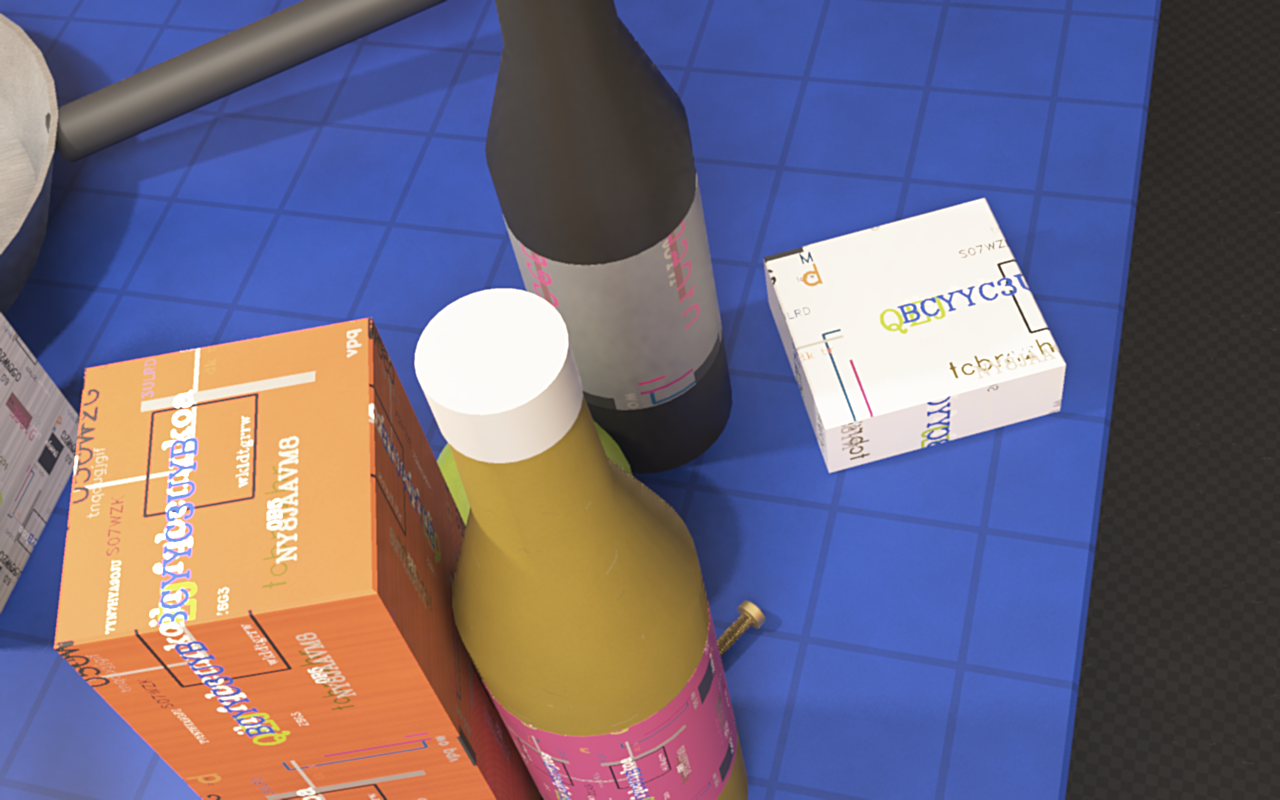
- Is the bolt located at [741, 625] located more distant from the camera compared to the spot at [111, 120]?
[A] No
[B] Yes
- [A] No
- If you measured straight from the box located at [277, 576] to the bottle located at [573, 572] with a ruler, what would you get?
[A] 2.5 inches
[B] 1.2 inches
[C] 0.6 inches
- [A] 2.5 inches
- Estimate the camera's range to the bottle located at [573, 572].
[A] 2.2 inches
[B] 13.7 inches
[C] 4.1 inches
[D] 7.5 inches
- [B] 13.7 inches
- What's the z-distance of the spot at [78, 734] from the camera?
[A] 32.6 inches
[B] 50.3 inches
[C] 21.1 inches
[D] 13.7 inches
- [C] 21.1 inches
